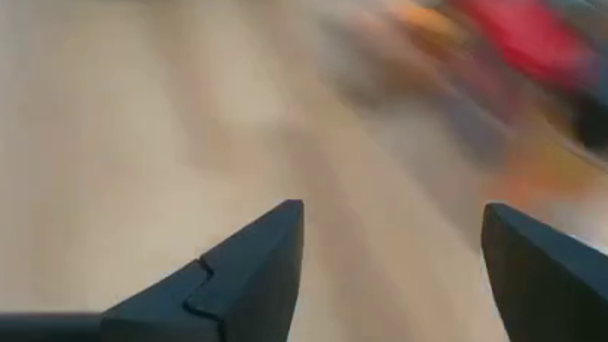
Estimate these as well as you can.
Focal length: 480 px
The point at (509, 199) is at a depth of 23.3 cm.
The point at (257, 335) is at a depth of 7.6 cm.
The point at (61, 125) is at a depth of 29.2 cm.
